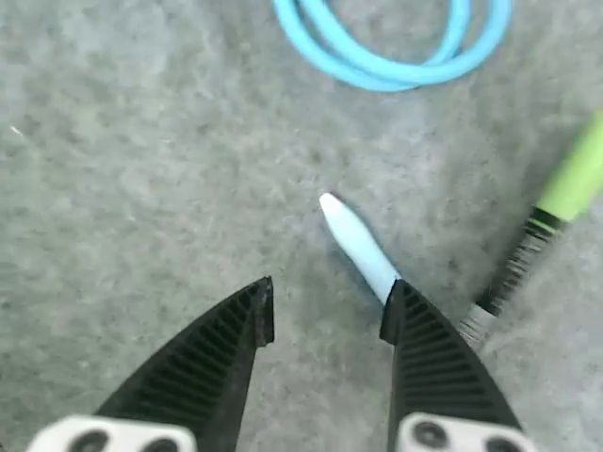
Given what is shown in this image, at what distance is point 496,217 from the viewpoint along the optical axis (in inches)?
6.36

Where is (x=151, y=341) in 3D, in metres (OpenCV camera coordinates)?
(-0.060, 0.043, 0.159)

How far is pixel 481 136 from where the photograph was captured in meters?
0.149

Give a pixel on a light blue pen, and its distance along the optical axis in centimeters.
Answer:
(357, 247), 15.3 centimeters

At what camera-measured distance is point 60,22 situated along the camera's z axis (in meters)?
0.120

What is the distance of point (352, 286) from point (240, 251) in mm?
45

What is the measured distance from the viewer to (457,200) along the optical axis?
0.515 feet

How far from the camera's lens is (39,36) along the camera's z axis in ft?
0.394

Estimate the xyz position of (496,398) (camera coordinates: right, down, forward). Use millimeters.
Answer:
(37, 34, 85)

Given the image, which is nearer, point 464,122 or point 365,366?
point 464,122

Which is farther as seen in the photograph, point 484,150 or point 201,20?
point 484,150

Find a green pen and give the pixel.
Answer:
(564, 192)

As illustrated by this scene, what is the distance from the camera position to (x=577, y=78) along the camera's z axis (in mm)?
147

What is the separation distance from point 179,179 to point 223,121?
0.024 m

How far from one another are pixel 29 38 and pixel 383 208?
0.398ft

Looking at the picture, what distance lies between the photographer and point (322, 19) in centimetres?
12.5

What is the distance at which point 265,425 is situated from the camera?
7.21 inches
